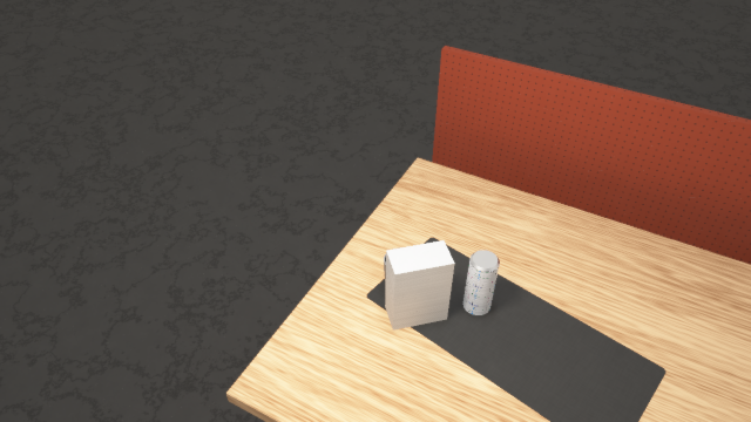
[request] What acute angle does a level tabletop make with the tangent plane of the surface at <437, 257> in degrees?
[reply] 0
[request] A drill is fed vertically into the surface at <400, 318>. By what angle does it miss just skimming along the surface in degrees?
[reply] 0
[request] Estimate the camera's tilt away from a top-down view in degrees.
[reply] 48
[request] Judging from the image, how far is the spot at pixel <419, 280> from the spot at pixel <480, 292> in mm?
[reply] 131
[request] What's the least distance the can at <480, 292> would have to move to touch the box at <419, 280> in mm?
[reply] 40
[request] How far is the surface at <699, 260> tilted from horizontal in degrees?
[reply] 0
